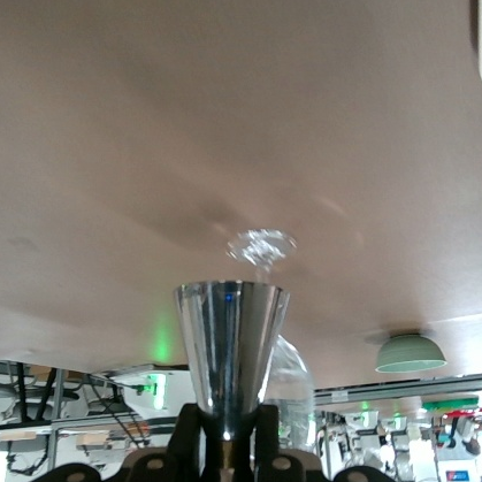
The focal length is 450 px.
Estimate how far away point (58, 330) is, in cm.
70.5
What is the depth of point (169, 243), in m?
0.431
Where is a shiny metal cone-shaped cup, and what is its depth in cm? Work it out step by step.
Location: (231, 320)
Endpoints: (231, 281), (231, 440)
Size in pixels = 440 − 281 = 159 px
True size ≈ 5.0 cm
Depth = focal length × true size / size in pixels = 450 × 5.0 / 159 = 14.2 cm
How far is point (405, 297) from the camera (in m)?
0.633
